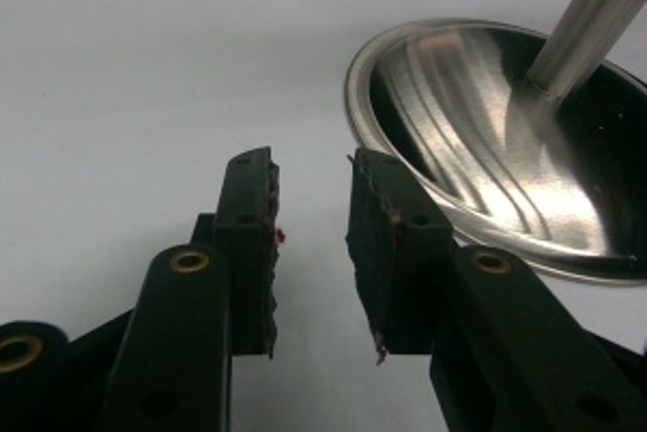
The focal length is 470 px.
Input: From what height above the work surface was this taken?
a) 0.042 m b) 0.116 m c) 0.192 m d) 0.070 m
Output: b) 0.116 m
